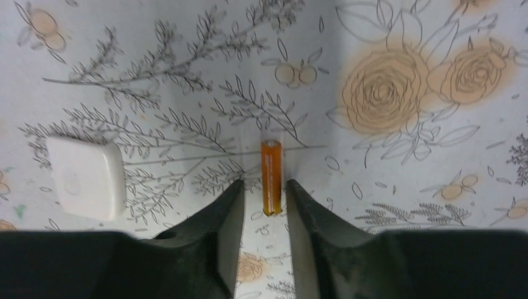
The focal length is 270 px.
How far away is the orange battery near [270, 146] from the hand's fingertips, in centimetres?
2.5 cm
